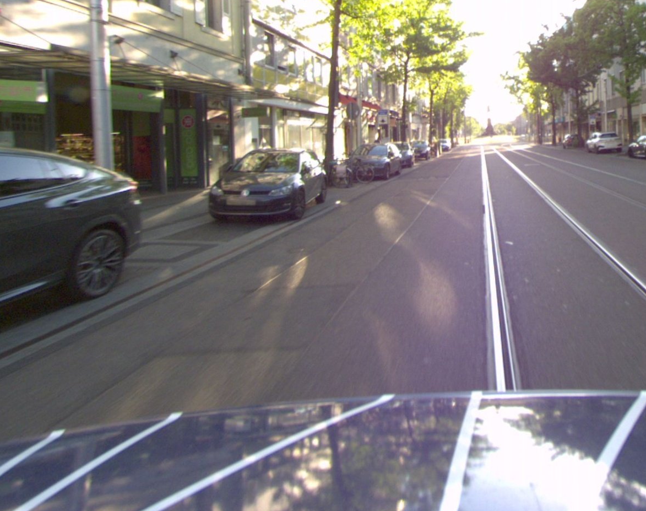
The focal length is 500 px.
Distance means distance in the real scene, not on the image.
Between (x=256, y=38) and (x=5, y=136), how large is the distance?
10618 mm

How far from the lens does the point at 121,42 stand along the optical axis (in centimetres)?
1363

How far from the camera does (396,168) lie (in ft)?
70.6

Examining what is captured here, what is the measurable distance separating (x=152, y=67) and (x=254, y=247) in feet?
26.2

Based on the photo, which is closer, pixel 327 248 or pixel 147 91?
pixel 327 248

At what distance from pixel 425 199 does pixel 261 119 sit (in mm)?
8260

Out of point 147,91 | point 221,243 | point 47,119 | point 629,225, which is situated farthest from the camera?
point 147,91

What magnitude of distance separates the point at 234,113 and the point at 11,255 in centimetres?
1459

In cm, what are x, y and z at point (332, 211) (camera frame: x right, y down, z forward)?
(31, -108, 1293)

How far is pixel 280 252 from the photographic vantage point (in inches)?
345

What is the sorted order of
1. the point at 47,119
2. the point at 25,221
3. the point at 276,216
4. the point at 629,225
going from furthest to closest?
1. the point at 47,119
2. the point at 276,216
3. the point at 629,225
4. the point at 25,221

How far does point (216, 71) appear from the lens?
1783 centimetres

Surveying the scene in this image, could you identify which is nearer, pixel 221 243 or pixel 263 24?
pixel 221 243

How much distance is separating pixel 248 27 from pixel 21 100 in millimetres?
11184

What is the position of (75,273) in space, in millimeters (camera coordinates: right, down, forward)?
(-2383, 78, 6353)

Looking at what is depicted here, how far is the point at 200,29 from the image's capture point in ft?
55.2

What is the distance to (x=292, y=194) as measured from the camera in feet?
36.2

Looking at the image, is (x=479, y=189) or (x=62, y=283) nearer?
(x=62, y=283)

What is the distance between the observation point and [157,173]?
53.9ft

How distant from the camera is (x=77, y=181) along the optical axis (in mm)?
6523

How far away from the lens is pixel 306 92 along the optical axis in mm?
25961

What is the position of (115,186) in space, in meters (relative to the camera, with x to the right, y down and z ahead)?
(-2.40, -0.92, 7.18)

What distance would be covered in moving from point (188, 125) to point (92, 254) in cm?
1203
